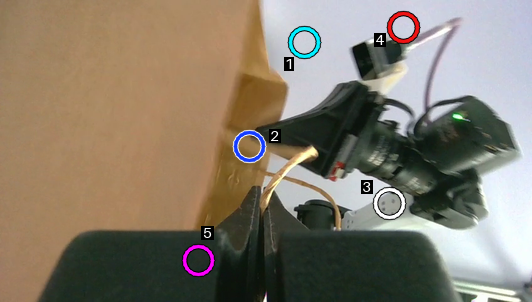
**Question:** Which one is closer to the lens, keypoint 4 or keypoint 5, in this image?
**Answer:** Keypoint 5.

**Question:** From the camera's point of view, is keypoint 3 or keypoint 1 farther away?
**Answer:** Keypoint 1.

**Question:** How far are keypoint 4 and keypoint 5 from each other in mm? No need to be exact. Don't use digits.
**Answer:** Eight hundred fifty-five millimetres.

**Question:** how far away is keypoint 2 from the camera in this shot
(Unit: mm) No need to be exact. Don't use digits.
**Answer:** Two hundred eighty-three millimetres.

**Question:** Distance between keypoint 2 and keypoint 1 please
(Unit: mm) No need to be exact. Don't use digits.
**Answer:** Six hundred fourteen millimetres.

